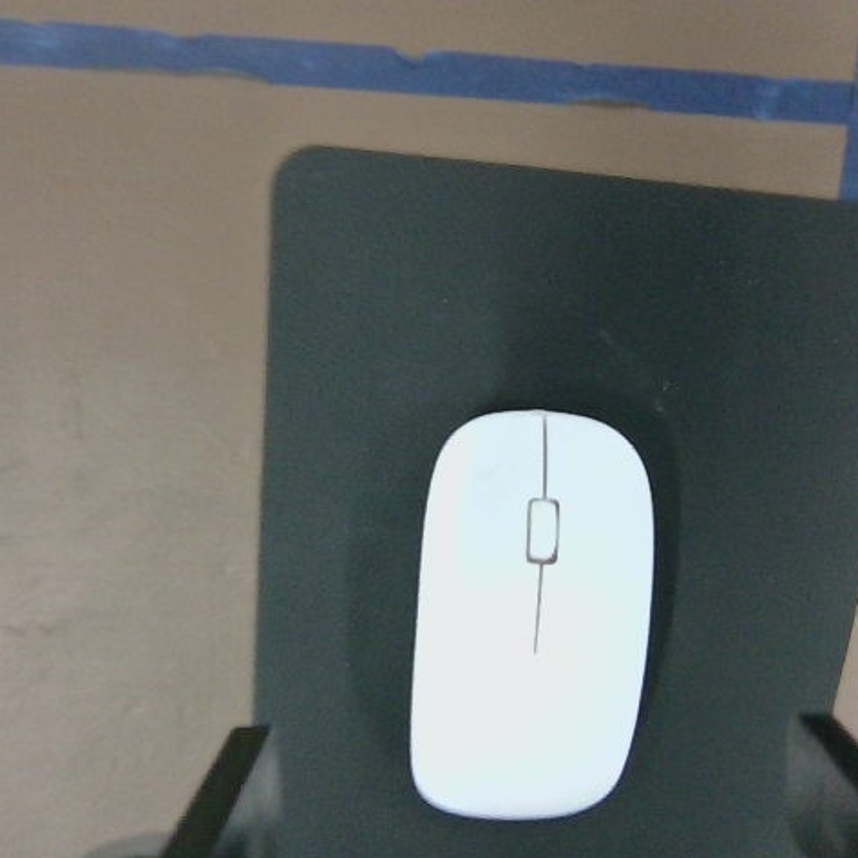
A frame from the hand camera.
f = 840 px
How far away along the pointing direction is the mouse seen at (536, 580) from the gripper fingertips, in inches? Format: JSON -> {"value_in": 1.8}
